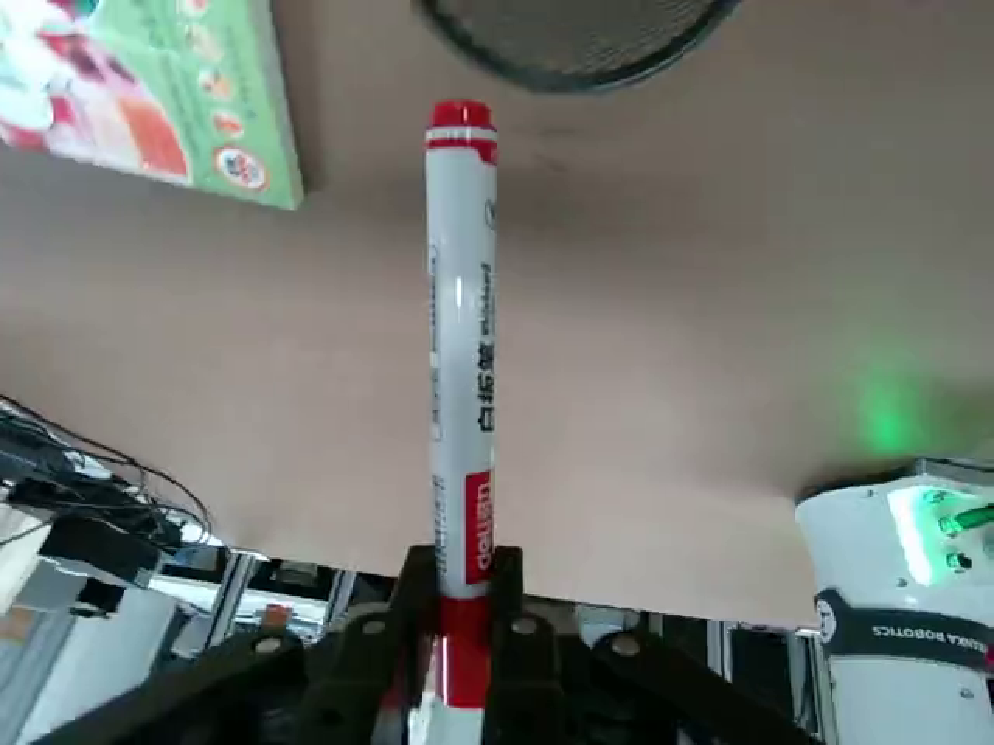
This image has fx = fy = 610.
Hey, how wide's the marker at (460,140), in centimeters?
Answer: 1.4 cm
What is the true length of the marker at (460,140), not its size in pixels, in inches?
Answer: 4.9 in
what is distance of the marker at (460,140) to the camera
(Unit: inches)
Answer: 4.5 in
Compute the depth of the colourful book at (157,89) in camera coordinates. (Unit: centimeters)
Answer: 28.4 cm
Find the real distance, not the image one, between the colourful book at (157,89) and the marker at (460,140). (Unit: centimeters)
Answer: 24.8 cm
